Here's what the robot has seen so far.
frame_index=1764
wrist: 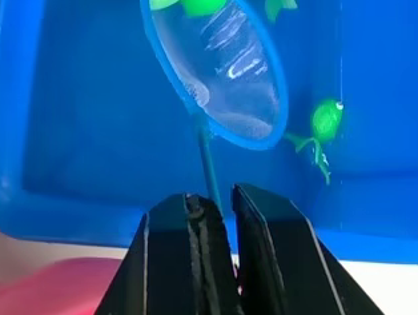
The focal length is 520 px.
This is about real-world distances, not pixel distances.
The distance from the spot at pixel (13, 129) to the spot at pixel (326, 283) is 82 millimeters.
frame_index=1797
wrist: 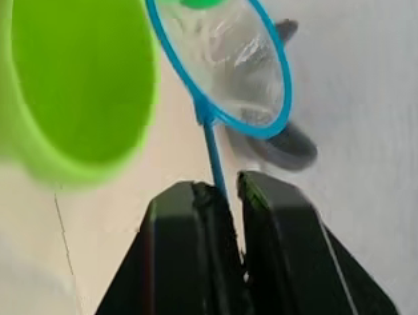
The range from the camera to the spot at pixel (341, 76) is 684 millimeters.
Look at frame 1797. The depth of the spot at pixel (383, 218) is 724 millimeters.
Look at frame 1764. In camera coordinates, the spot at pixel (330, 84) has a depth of 273 millimeters.
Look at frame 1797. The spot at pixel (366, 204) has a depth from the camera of 728 millimeters.
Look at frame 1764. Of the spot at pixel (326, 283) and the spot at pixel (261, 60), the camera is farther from the spot at pixel (261, 60).
